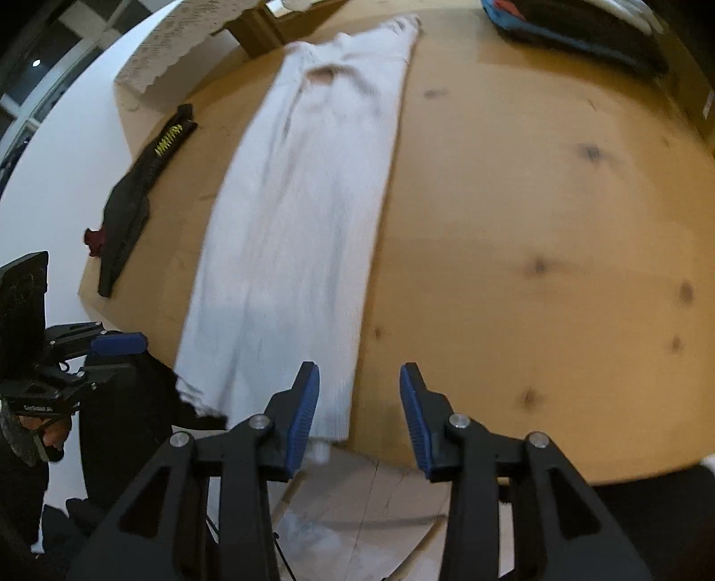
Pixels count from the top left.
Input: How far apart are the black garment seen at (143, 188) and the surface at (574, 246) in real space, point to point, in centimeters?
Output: about 66.4 centimeters
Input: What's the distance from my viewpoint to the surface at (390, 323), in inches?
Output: about 6.8 inches
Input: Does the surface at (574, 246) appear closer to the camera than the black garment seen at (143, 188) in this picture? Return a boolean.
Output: true
